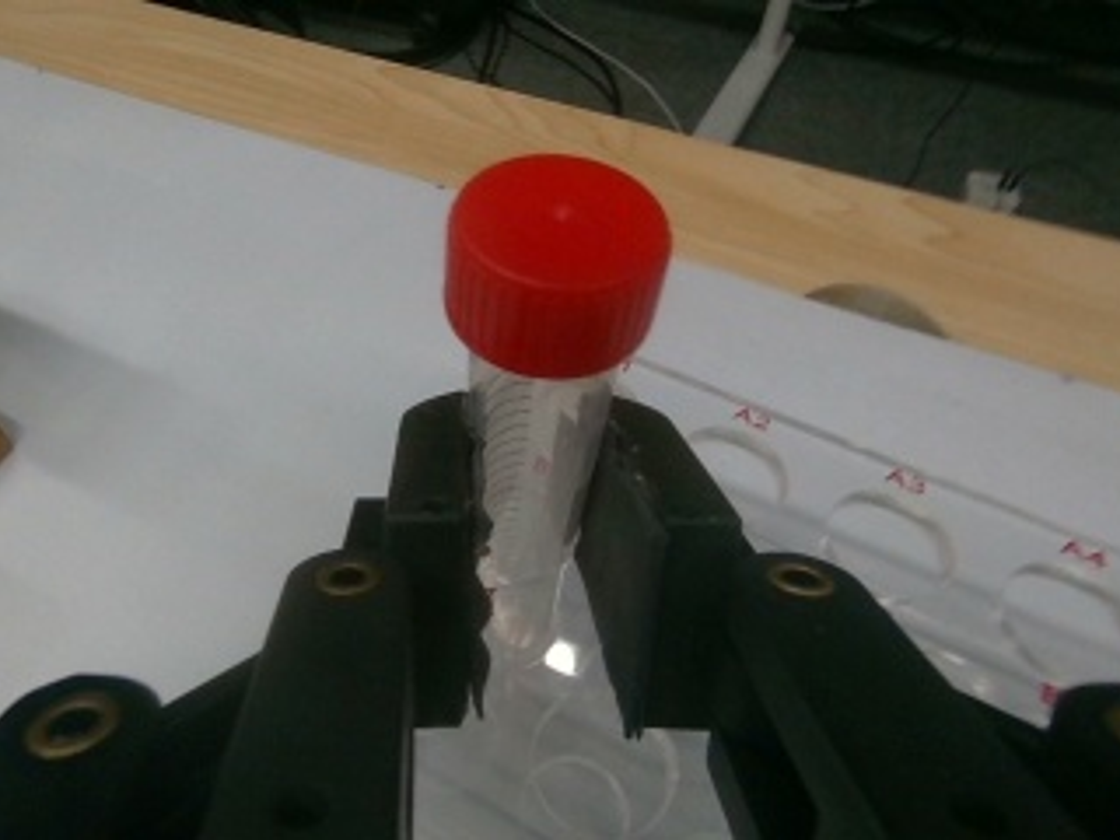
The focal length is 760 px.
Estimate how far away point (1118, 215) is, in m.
1.149
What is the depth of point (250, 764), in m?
0.051
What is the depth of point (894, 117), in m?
1.325
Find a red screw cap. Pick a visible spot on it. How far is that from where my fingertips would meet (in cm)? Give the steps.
Where the fingertips would meet: pixel (514, 463), depth ~ 11.2 cm
Red screw cap: pixel (561, 236), depth ~ 5.7 cm
Ahead = object depth - fingertip depth = 5.7 - 11.2 = -5.5 cm
Right of the fingertips ~ -0.1 cm
Down from the fingertips ~ -2.0 cm
Distance = sqrt(ahead**2 + right**2 + down**2) = sqrt((-5.5)**2 + (-0.1)**2 + (-2.0)**2) = 5.9 cm
